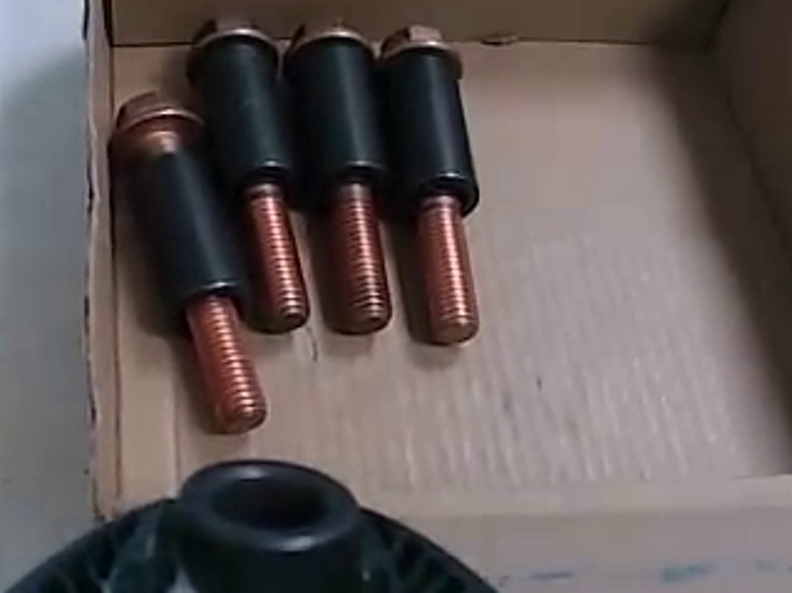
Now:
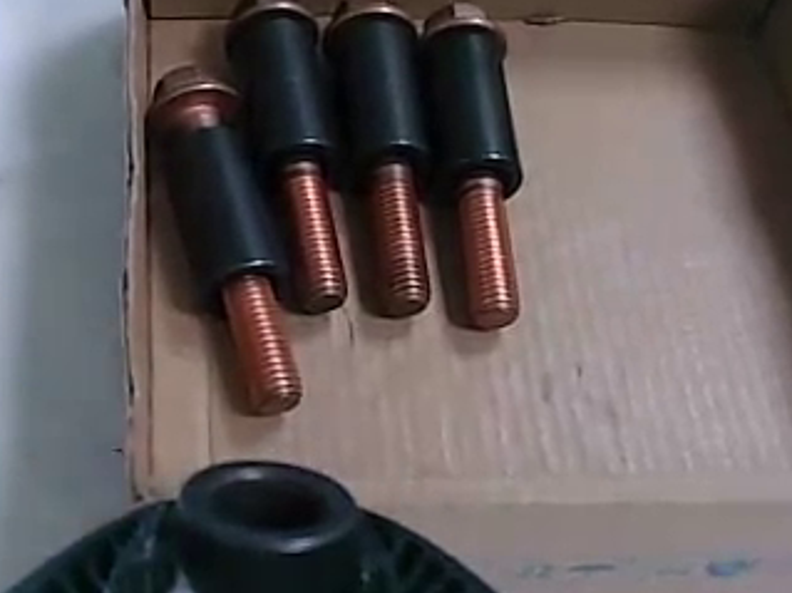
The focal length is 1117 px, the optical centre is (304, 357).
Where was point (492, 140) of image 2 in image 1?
[449, 159]
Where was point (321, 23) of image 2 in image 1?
[280, 48]
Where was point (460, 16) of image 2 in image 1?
[416, 38]
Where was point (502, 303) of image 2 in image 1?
[462, 319]
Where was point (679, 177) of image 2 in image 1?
[633, 191]
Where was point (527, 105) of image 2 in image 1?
[483, 124]
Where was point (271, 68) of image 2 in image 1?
[231, 93]
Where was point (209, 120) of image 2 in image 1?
[171, 145]
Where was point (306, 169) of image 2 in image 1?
[268, 191]
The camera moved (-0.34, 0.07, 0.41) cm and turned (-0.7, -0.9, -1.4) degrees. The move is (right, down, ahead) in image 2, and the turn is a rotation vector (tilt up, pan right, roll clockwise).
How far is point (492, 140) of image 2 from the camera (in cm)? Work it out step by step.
In image 1: (449, 159)
Lens distortion: small
With the camera's turn undone = (449, 159) rotated by (0.7, 0.9, 1.4) degrees = (472, 148)
Disparity in x = 472 - 492 = -20 px
Pixels from centre = 472 - 304 = 168 px
Depth = (focal length * move right - pixels from centre * move ahead) / disparity = (1117 * (-0.34) - 168 * 0.41) / (-20) = (-379.78 - 68.88) / (-20) = -448.66 / (-20) = 22.4 cm
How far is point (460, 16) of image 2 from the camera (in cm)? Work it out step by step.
In image 1: (416, 38)
Lens distortion: small
With the camera's turn undone = (416, 38) rotated by (0.7, 0.9, 1.4) degrees = (442, 26)
Disparity in x = 442 - 460 = -18 px
Pixels from centre = 442 - 304 = 138 px
Depth = (focal length * move right - pixels from centre * move ahead) / disparity = (1117 * (-0.34) - 138 * 0.41) / (-18) = (-379.78 - 56.58) / (-18) = -436.36 / (-18) = 24.2 cm
